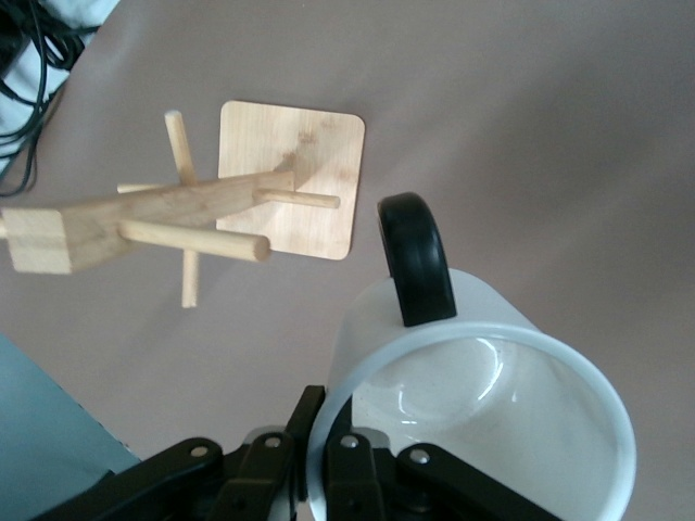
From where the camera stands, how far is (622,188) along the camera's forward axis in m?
0.44

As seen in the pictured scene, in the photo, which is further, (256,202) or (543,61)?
(543,61)

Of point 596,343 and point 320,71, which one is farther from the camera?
point 596,343

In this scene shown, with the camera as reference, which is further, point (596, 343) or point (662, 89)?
point (596, 343)

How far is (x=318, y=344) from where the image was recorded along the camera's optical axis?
532 mm

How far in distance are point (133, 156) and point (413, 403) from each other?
1.521 feet

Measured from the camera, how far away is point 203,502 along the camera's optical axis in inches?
4.26

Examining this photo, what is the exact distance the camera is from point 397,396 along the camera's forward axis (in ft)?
0.66

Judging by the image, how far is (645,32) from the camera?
40.0cm

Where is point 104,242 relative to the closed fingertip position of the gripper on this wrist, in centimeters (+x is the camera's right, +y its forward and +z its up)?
(-9.4, 1.3, 7.2)

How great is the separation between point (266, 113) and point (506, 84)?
0.831 feet

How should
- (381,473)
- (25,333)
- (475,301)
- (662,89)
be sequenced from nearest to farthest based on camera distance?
(381,473), (475,301), (662,89), (25,333)

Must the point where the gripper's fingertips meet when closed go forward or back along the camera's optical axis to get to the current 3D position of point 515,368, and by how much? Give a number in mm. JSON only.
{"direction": "forward", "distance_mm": 25}

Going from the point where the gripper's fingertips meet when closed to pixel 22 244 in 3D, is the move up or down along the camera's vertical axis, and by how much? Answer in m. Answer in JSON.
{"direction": "up", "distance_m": 0.070}

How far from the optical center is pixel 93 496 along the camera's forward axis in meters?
0.09

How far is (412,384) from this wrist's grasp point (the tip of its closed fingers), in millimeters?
53

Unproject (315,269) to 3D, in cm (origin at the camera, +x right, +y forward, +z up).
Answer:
(-4.3, 50.7, -0.6)

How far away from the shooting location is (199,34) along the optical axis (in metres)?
0.46

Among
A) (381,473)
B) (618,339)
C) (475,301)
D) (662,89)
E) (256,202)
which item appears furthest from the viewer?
(618,339)

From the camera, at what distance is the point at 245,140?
0.47 meters

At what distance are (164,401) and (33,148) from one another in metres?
0.37

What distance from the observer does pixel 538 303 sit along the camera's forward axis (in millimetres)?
480

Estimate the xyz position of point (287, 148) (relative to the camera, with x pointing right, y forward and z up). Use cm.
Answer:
(-7.0, 46.3, 12.9)

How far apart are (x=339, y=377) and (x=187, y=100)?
452 mm

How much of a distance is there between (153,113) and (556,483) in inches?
20.42

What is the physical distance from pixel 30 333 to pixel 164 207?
53.0 cm

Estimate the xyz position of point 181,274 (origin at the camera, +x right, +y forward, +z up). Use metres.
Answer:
(-0.215, 0.535, -0.011)
